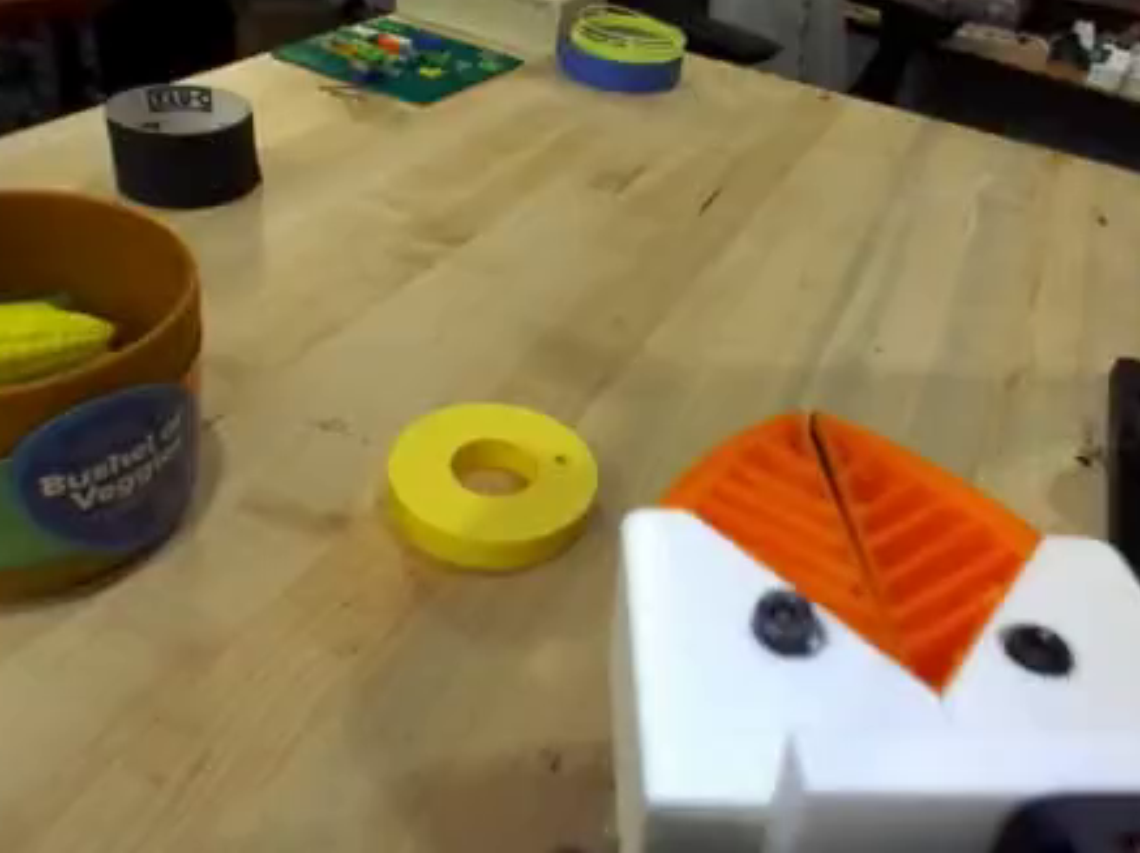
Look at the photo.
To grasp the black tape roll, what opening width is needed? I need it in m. 0.081
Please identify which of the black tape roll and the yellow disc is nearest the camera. yellow disc
